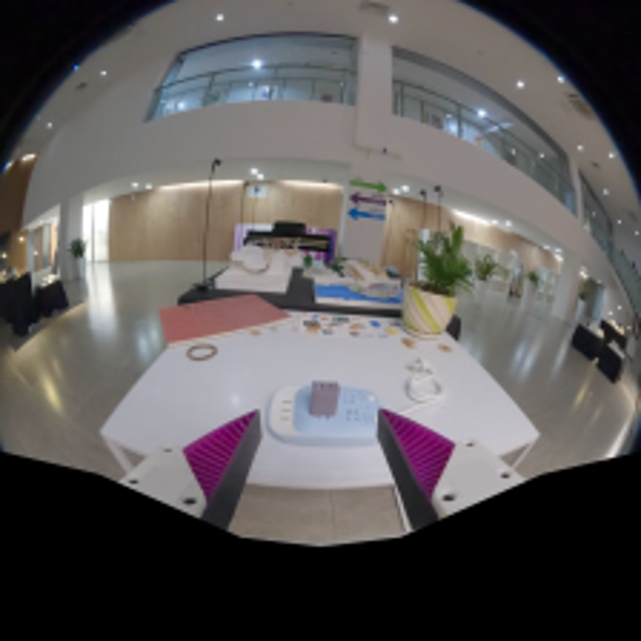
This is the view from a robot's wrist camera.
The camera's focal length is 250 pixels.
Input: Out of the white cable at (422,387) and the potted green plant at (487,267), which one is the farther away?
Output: the potted green plant
